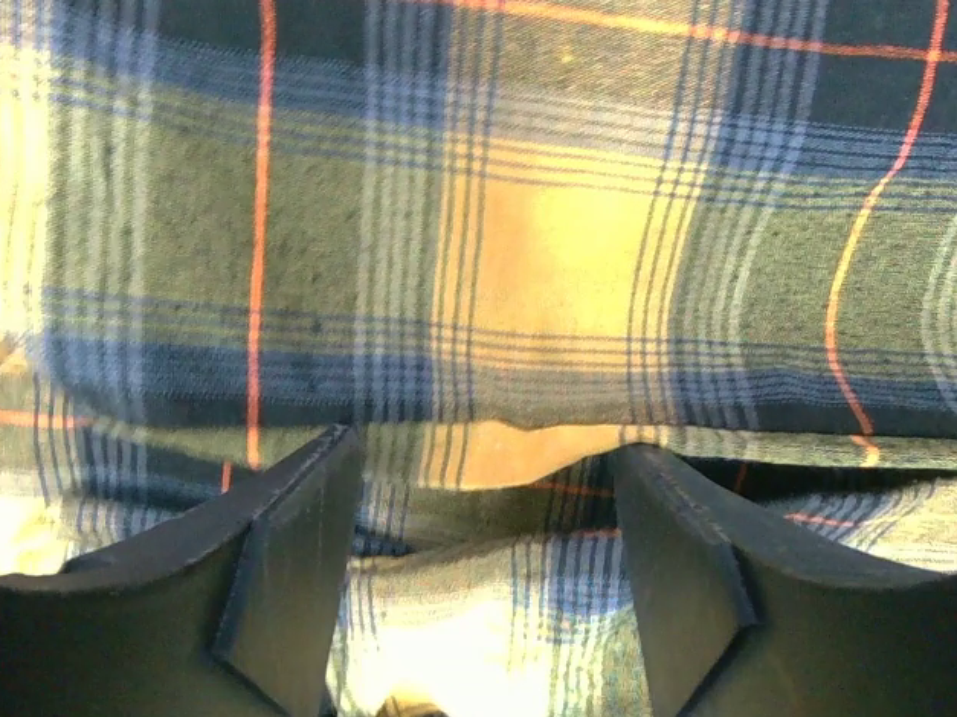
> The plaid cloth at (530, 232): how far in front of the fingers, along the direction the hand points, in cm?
3.3
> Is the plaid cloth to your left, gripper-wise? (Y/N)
N
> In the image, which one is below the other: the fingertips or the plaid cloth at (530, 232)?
the fingertips
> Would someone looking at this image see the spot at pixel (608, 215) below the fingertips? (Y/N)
N
